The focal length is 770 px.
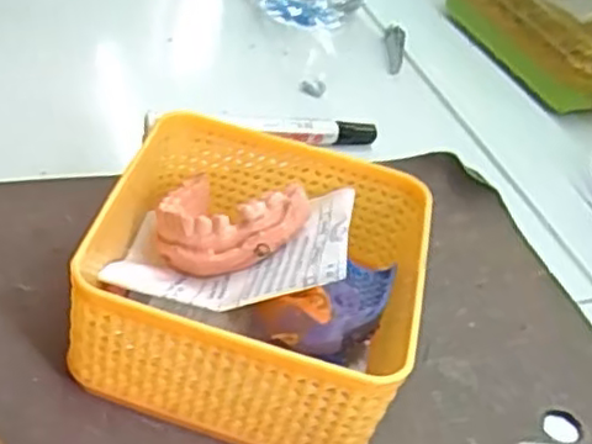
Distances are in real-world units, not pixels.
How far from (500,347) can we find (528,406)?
0.116 feet

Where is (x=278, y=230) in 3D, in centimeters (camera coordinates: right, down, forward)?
(-0.8, 0.4, 34.1)

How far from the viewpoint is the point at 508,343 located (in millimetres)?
399

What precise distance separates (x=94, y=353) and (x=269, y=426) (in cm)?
7.4

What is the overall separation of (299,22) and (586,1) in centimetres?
20.2

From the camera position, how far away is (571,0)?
0.596 meters

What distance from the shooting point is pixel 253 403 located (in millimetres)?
295

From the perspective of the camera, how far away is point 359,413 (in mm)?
287

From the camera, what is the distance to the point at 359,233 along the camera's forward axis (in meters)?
0.397

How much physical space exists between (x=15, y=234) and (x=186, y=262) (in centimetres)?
9.7

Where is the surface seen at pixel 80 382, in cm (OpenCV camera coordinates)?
(-8.9, 6.6, 30.8)

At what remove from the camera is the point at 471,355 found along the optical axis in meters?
0.385

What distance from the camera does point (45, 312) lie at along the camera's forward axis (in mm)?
339

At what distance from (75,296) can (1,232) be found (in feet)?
0.371

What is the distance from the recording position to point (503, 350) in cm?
39.4

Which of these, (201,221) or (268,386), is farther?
(201,221)

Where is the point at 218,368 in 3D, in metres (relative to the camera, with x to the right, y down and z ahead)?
(-0.029, 0.054, 0.284)

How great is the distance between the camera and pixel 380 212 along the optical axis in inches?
15.14

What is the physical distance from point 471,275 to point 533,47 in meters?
0.222
